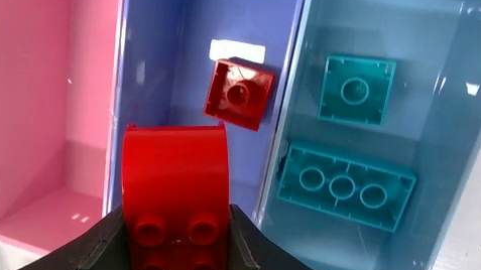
Looking down the gripper's axis, the fingertips are behind the end pink bin at column 8, row 168 by 6.2 cm.
The left/right gap between the gripper fingers and the end pink bin at column 8, row 168 measures 10.3 cm left.
From the fingertips, the distance to the red lego at column 173, row 166 comes to 3.8 cm.
